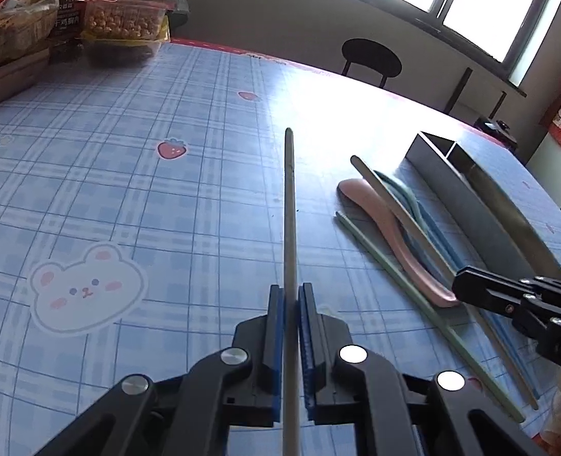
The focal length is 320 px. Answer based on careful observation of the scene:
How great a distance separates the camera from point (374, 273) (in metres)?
0.216

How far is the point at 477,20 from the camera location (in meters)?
1.188

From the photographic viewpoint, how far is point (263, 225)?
21.6 cm

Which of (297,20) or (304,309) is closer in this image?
(304,309)

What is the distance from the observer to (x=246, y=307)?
169 mm

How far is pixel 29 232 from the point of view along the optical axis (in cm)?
14.9

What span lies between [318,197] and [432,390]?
20.4 centimetres

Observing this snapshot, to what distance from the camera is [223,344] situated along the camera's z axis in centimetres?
15.0

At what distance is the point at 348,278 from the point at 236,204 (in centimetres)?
9.3

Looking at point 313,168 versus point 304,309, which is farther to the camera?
point 313,168

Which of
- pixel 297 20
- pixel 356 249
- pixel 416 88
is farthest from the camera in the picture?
pixel 416 88

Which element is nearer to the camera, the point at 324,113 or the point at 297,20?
the point at 324,113

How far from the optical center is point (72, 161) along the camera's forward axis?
20.0 centimetres

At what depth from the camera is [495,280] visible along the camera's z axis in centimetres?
15.2

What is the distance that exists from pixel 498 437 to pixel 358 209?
0.750ft

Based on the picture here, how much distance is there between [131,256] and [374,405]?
15.1 centimetres

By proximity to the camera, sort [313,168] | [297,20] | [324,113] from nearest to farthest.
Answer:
1. [313,168]
2. [324,113]
3. [297,20]

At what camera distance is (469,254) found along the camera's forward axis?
27.3 cm

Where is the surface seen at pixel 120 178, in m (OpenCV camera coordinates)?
(-0.115, -0.035, 0.205)

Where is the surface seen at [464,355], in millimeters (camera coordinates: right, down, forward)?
(128, 91, 181)

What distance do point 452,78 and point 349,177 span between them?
148.1 centimetres

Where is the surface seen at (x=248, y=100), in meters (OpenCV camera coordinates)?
(-0.038, -0.152, 0.354)

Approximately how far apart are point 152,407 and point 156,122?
0.262 meters
